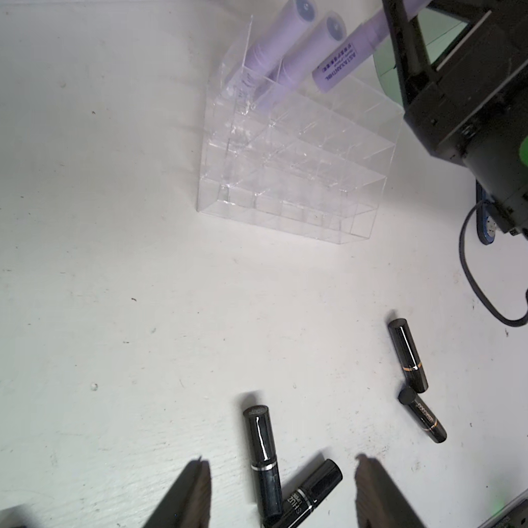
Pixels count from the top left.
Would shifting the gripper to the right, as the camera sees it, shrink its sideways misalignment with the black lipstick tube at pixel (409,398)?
Yes.
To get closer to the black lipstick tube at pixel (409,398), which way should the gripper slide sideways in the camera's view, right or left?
Right.
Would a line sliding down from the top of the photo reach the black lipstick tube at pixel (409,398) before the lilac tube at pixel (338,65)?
No.
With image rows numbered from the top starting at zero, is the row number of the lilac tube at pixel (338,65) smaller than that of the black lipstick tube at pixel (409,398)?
Yes.
